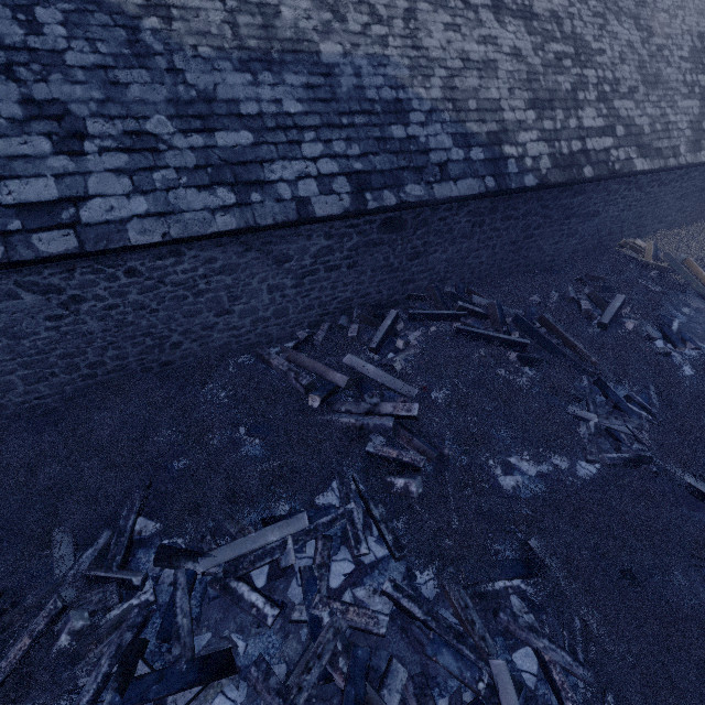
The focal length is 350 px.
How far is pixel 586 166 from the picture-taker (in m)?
8.39

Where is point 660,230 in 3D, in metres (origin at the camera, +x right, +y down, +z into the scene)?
(11.10, -4.39, 12.71)

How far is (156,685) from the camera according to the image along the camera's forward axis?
361cm

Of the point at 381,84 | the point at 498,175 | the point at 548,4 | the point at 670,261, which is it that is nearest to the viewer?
the point at 381,84

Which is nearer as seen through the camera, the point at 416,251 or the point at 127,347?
the point at 127,347

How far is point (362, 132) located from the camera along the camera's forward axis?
6.12 m

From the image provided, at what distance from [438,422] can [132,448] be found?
16.3 feet

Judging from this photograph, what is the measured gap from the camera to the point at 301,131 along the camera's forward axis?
5680 mm

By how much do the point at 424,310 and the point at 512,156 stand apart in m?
3.68

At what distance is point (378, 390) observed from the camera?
653cm

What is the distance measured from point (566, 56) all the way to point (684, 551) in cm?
1056

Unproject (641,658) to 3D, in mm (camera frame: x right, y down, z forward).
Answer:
(3268, 3455, 3984)

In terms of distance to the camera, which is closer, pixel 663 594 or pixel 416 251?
pixel 663 594

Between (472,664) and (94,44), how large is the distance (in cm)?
897

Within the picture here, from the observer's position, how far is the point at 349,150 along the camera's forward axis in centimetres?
600

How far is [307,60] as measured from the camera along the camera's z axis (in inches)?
228

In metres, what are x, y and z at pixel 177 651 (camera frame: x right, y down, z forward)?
(-1.89, 3.24, 3.82)

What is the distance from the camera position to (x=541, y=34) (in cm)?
818

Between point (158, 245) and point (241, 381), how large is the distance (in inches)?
105

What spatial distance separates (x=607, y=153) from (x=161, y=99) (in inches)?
389

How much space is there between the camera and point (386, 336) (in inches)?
300

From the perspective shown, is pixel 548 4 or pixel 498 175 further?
pixel 548 4

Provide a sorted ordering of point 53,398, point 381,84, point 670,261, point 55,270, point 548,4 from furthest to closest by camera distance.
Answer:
point 670,261, point 548,4, point 381,84, point 53,398, point 55,270
